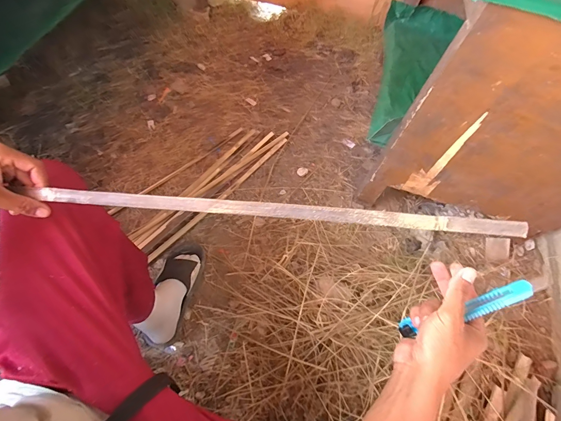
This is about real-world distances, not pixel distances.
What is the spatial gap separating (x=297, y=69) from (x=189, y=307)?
986mm

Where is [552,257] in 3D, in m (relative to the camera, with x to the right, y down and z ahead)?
(0.755, 0.131, 0.871)

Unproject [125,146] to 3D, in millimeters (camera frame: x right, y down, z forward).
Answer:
(-528, -217, 1067)

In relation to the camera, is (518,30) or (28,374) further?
(518,30)

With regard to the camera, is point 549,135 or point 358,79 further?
point 358,79

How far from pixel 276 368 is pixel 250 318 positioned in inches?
5.33

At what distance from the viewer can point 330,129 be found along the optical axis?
1.142m

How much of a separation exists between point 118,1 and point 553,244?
5.705 ft

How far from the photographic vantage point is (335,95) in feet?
4.009

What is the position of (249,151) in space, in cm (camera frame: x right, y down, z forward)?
(-10.8, -20.3, 107.3)

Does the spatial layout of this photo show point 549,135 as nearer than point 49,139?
Yes

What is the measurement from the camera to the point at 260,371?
75.1 centimetres

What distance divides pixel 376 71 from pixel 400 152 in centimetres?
69.0

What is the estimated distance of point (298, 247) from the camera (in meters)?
0.886

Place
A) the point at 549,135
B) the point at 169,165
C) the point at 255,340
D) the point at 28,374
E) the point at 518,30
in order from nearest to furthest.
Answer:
the point at 28,374 < the point at 518,30 < the point at 549,135 < the point at 255,340 < the point at 169,165

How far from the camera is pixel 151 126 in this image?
1.109 meters

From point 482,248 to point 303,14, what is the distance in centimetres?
116.3

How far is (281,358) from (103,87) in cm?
111.2

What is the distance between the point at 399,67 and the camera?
1037 millimetres

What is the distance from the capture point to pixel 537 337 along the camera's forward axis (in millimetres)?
770

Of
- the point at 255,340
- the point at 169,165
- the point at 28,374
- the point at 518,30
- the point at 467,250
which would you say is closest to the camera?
the point at 28,374

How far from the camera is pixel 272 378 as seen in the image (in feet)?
2.418

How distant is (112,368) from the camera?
0.425 meters
